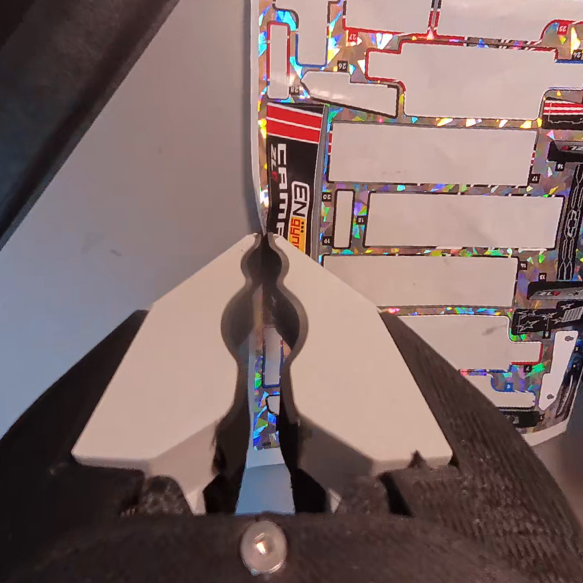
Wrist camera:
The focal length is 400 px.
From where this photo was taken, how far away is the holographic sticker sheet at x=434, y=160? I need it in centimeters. About 15.9 centimeters.
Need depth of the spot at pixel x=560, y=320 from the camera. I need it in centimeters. About 18.7 centimeters.
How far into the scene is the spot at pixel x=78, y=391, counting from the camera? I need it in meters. About 0.074 meters.
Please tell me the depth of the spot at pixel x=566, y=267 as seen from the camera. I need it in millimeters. About 181 millimeters.
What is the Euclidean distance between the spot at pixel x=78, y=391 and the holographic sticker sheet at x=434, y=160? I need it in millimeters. About 147 millimeters.
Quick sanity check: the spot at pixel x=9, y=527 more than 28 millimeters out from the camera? Yes.
